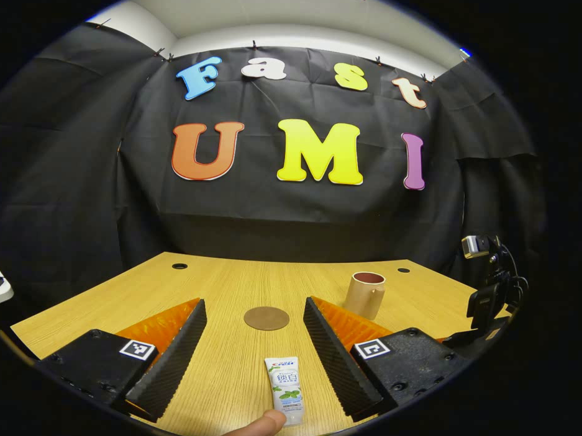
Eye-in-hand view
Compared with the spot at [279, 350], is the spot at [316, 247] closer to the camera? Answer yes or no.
no
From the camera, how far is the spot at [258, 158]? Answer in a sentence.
It's about 725 millimeters away.
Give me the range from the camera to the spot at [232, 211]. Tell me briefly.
Around 706 millimeters.
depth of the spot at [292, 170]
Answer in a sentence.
The depth is 748 millimeters.
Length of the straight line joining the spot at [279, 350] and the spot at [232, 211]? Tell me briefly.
approx 570 millimeters
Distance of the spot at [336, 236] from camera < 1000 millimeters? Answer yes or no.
yes
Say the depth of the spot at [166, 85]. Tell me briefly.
About 603 millimeters.
